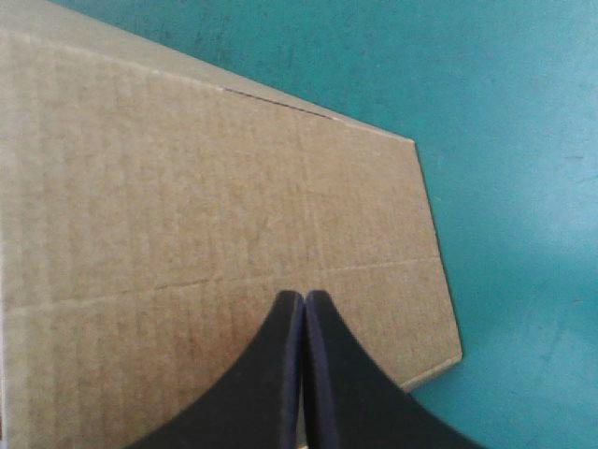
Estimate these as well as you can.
Prompt: Estimate depth: the point at (373,238). Answer in mm. Just the number.
Response: 177

Prompt: what is distance of the point at (291,112) to the camera
Answer in mm. Just the number.
Response: 159

Prompt: So how far away from us is the point at (334,257) in this picture? Answer in mm. Just the number.
Response: 157

Prompt: Would the point at (250,126) be more than 200 mm from the camera in this shot? True or false?
Response: false

Prompt: Camera-to-point at (571,300) range? Answer in mm. Just the number.
Response: 180

